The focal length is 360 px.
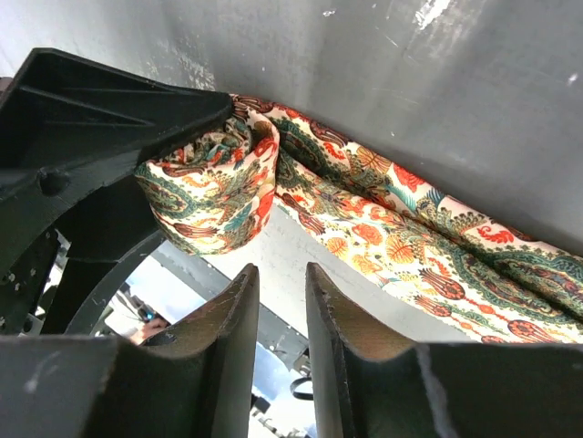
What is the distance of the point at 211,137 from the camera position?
0.475ft

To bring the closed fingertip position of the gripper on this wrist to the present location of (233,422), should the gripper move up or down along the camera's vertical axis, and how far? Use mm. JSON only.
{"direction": "down", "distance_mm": 25}

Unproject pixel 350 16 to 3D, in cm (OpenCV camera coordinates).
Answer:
(1.8, -6.2, 10.6)

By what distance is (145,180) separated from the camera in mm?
137

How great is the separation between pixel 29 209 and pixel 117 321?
3.562 ft

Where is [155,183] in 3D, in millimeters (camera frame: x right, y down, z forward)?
(-52, -14, 135)

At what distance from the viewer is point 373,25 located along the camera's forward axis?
104 mm

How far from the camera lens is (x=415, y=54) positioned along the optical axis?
10.2 centimetres

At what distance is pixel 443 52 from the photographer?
98 mm

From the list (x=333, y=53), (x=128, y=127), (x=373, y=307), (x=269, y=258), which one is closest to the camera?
(x=333, y=53)

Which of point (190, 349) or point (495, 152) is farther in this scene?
point (495, 152)

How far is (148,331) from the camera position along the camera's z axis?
38.88 inches

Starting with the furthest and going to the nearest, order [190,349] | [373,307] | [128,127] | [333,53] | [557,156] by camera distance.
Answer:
[373,307] > [128,127] > [333,53] > [557,156] > [190,349]

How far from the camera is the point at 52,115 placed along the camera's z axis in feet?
0.456

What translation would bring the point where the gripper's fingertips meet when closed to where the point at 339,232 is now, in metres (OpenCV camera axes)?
(0.026, -0.015, 0.018)

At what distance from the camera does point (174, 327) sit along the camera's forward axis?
0.271ft

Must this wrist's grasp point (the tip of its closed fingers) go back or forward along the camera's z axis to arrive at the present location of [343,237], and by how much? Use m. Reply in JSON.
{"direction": "forward", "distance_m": 0.019}

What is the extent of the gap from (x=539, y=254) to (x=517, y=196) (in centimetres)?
2.1

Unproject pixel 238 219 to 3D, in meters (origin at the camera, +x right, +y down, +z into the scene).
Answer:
(-0.023, -0.001, 0.152)

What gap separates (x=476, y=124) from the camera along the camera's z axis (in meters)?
0.105

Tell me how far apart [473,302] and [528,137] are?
0.231ft

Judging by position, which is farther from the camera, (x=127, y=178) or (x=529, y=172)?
(x=127, y=178)

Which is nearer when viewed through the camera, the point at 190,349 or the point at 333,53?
the point at 190,349

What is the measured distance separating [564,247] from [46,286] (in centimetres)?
20.9

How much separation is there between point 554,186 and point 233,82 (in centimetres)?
12.7

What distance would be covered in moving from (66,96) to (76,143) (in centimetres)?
2.4

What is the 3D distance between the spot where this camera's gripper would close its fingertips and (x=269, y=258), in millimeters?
115
